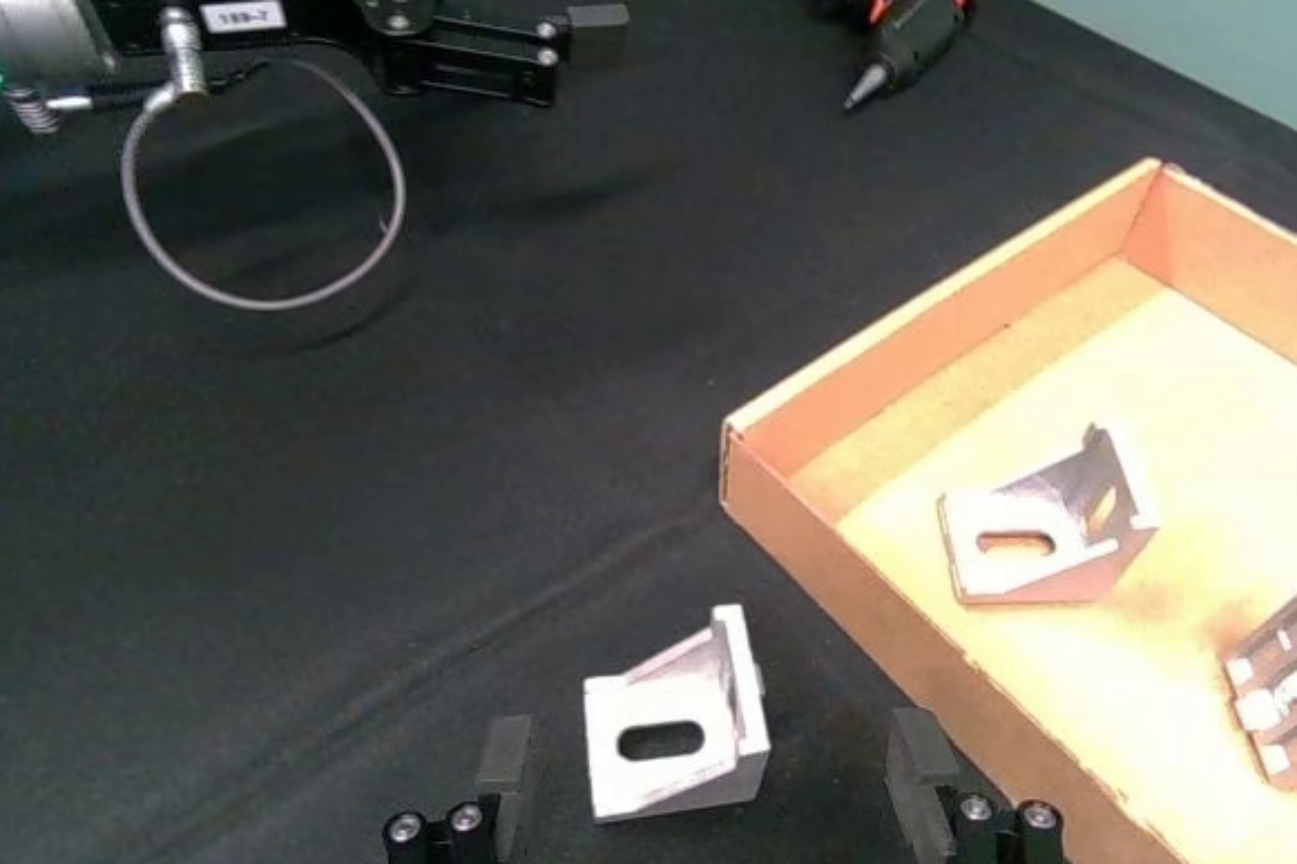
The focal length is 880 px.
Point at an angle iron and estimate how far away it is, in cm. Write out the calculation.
Location: (675, 720)
Endpoints: (663, 649), (686, 809)
Span in the image = sqrt((686 - 663)^2 + (809 - 649)^2) = 162 px
Physical span: about 3.7 cm
Depth = focal length * physical span / span in the image = 880 * 3.7 / 162 = 20.1 cm
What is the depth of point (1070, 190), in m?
0.365
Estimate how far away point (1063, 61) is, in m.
0.424
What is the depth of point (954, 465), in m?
0.276
